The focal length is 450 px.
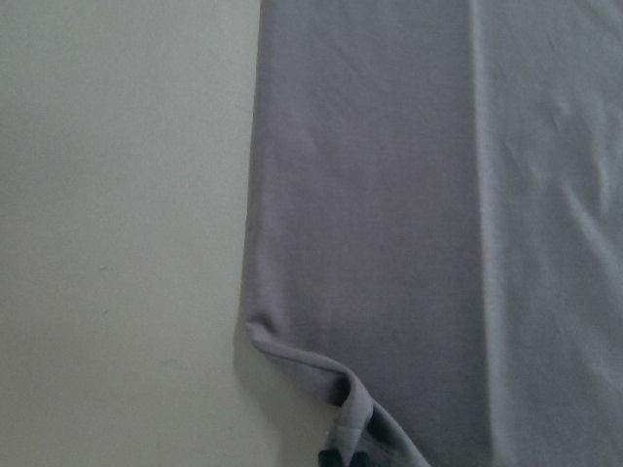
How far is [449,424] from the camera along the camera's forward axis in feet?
0.62

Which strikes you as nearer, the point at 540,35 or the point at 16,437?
the point at 16,437

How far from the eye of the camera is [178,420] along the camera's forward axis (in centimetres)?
17.0

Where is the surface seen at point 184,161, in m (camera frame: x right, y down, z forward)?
(-0.054, -0.032, 0.190)

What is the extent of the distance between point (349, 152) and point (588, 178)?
124mm

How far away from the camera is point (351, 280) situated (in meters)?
0.19

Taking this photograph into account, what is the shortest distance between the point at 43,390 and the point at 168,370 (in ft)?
0.14

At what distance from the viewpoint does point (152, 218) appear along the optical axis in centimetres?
18.3

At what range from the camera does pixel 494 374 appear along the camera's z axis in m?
0.20

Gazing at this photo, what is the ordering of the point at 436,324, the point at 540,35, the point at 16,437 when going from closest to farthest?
the point at 16,437 → the point at 436,324 → the point at 540,35

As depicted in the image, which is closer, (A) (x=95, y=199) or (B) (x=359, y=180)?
(A) (x=95, y=199)

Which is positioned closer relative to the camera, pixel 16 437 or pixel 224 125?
pixel 16 437

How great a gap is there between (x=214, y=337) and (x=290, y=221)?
57 mm

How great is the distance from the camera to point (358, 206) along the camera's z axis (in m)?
0.20

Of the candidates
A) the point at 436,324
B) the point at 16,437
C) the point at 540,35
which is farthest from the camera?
the point at 540,35

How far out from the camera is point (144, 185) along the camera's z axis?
185 mm

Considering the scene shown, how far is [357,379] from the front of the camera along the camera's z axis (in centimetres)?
16.9

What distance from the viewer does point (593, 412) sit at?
0.664ft

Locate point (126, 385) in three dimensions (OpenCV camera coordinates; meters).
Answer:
(-0.069, 0.056, 0.169)

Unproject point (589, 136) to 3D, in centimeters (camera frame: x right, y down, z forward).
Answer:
(14.3, -5.1, 23.2)

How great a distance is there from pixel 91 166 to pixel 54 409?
3.65 inches

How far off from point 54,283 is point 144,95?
8.5 cm

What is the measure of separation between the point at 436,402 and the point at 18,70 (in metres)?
0.22
